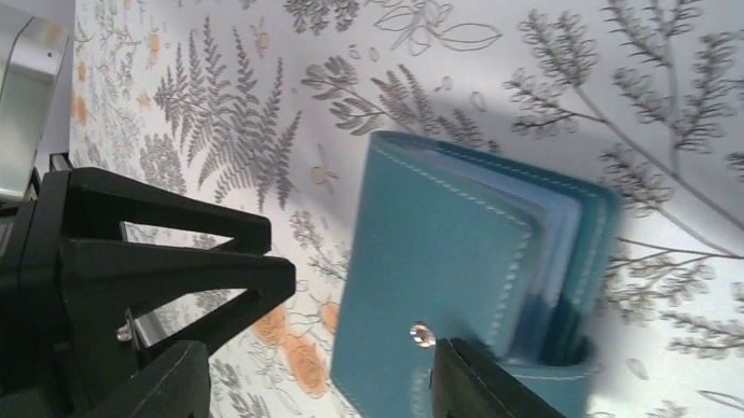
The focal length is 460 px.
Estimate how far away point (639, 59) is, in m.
0.113
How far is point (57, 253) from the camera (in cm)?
13.2
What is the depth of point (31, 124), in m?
0.110
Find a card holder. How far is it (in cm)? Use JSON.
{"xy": [453, 246], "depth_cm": 13.1}
